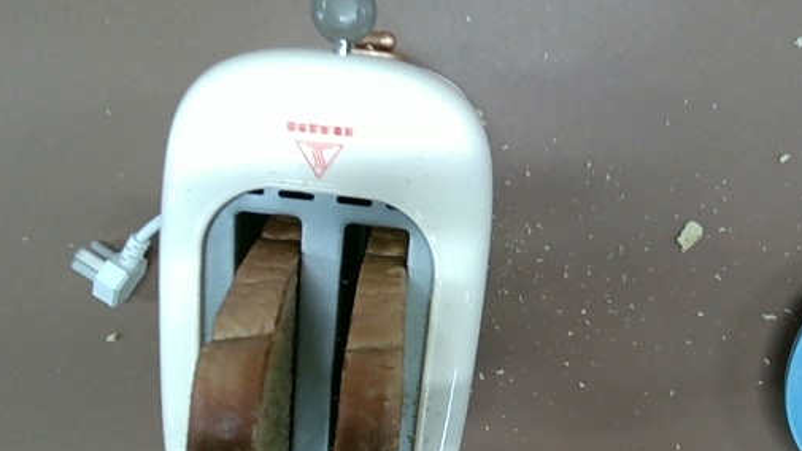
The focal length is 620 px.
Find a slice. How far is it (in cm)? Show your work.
Position in the image: (369, 420)
Edges: (337, 414), (400, 421)
Size in pixels = sqrt((400 - 337)^2 + (421 - 414)^2) = 63 px
Real size ≈ 1.8 cm
Distance = focal length * real size / size in pixels = 620 * 1.8 / 63 = 17.7 cm
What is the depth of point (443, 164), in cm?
22.4
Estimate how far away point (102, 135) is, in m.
0.374
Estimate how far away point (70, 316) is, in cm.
40.6
